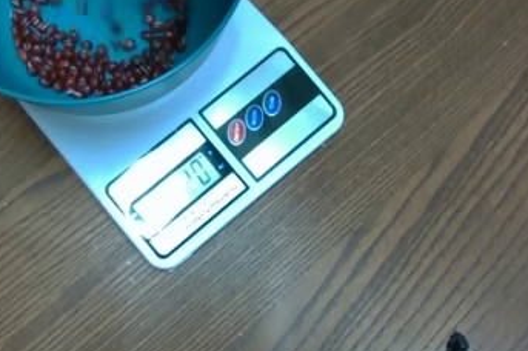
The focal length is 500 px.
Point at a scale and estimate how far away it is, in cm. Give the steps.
Location: (176, 160)
Edges: (92, 191), (282, 36)
Size in the image = √((282 - 92)² + (191 - 36)²) = 245 px
True size ≈ 15.1 cm
Depth = focal length × true size / size in the image = 500 × 15.1 / 245 = 30.8 cm
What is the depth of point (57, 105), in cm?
22.1
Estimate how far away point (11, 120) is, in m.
0.33
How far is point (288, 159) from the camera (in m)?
0.30
